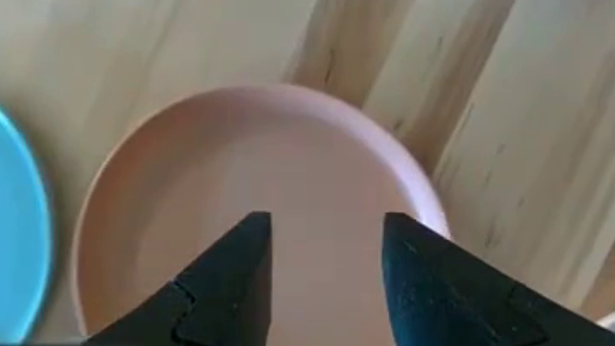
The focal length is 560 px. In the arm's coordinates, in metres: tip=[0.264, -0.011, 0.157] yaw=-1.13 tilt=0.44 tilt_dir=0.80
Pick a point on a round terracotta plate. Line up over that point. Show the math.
Round terracotta plate: at (250, 148)
Where the gripper would land: (360, 200)
Offset right in the image ≈ -0.056 m
Offset up in the image ≈ 0.026 m
Image right, in the arm's axes = (cos(yaw), sin(yaw)) = (cos(-1.13), sin(-1.13)) = (0.427, -0.904)
Image up, in the arm's axes = (-sin(yaw), cos(yaw)) = (0.904, 0.427)
Move = offset right · image right + offset up · image up = -0.056 · (0.427, -0.904) + 0.026 · (0.904, 0.427) = (0.000, 0.062) m
Target = tip + move = (0.264, -0.011) + (0.000, 0.062) = (0.264, 0.051) m
Length of the move = √(0.000² + 0.062²) = 0.062 m
Already lined up (within 0.02 m)? 0.062 ≥ 0.02, so no
